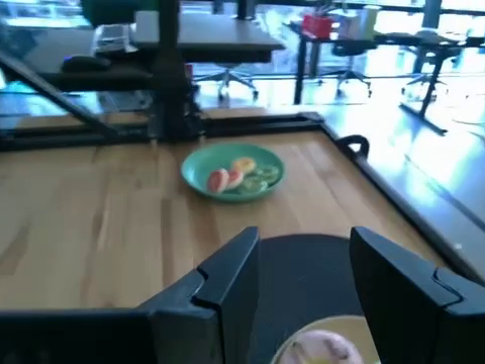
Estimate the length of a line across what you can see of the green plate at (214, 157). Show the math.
Physical span ≈ 19.5 cm
Opposite edges: (181, 172), (284, 172)
Apparent span = 284 - 181 = 103 px
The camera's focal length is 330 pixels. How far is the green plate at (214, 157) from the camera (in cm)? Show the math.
Depth = focal length * physical span / apparent span = 330 * 19.5 / 103 = 62.5 cm
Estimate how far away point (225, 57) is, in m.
1.012
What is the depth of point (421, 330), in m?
0.065
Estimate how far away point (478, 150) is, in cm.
285.7
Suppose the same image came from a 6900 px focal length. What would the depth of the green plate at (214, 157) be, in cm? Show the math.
Depth = focal length * physical span / apparent span = 6900 * 19.5 / 103 = 1306.3 cm
